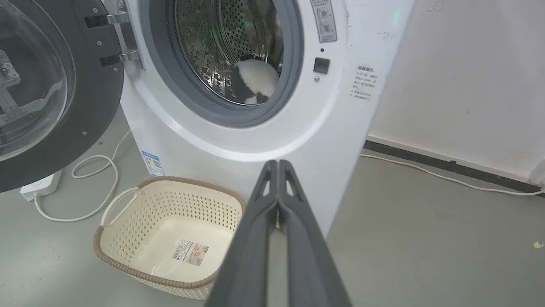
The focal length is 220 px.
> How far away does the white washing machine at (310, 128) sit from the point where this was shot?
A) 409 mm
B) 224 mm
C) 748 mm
A) 409 mm
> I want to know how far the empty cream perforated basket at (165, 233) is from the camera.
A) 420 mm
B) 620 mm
B) 620 mm
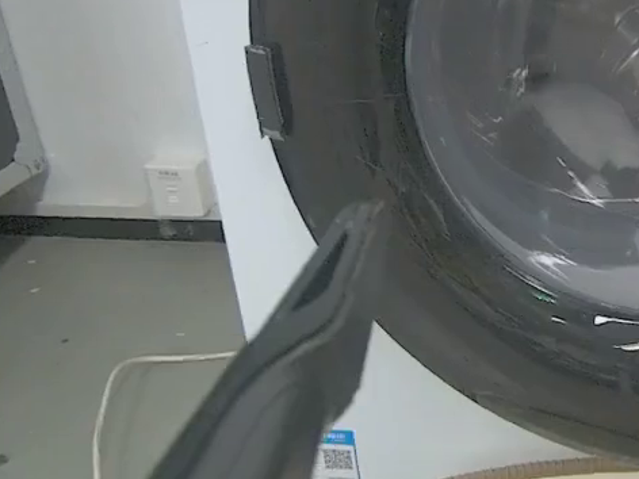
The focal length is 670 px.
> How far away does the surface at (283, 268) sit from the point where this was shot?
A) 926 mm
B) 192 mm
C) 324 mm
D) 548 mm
D) 548 mm
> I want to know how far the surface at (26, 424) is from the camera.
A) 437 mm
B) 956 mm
B) 956 mm
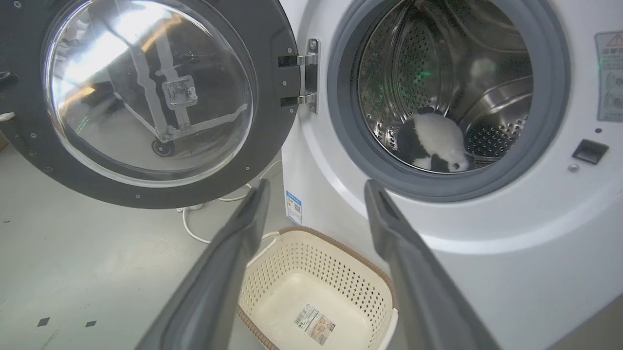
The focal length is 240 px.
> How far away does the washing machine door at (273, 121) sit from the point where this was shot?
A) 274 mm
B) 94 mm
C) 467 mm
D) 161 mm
C) 467 mm
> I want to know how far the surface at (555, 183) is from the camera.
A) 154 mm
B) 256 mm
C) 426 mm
B) 256 mm
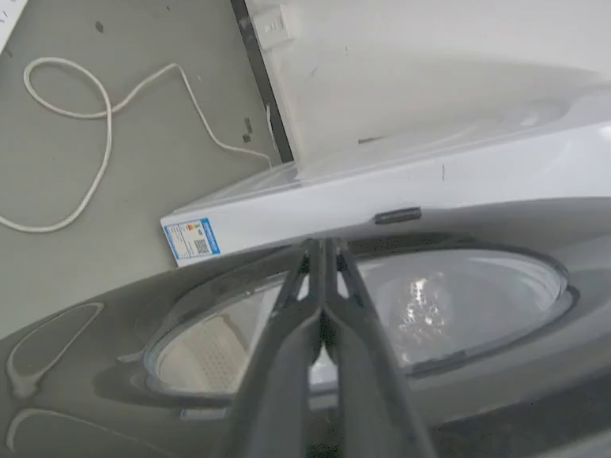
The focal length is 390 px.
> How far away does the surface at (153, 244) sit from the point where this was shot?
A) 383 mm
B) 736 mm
B) 736 mm
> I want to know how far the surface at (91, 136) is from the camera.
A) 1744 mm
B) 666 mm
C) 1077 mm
B) 666 mm
